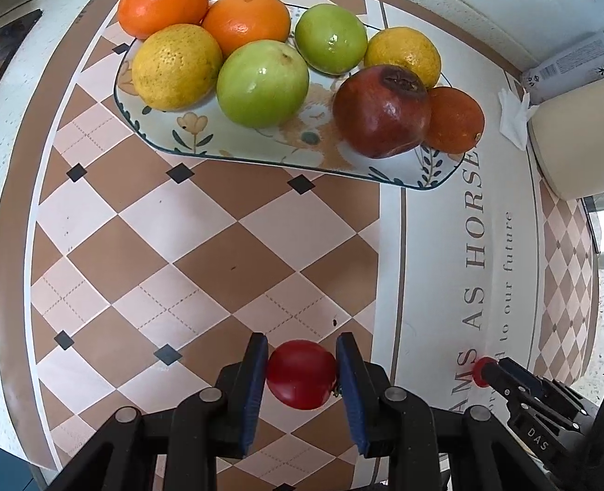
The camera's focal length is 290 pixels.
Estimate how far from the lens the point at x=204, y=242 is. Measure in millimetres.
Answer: About 175 millimetres.
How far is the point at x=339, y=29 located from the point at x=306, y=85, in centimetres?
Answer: About 6.1 centimetres.
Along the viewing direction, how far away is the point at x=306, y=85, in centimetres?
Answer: 14.9 centimetres, roughly.
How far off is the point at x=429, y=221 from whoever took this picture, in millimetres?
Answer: Depth: 221 millimetres.
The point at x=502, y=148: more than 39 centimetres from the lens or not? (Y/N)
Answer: N
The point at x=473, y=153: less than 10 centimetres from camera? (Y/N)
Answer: N
